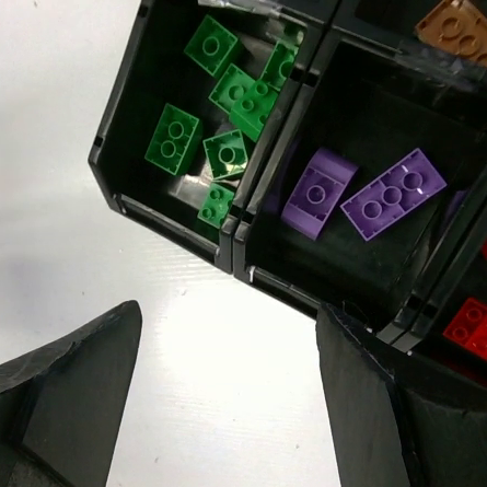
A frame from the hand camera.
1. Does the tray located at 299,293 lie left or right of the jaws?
For the tray located at 299,293, it's right.
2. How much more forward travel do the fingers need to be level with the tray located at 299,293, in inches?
Approximately 3.8 inches.
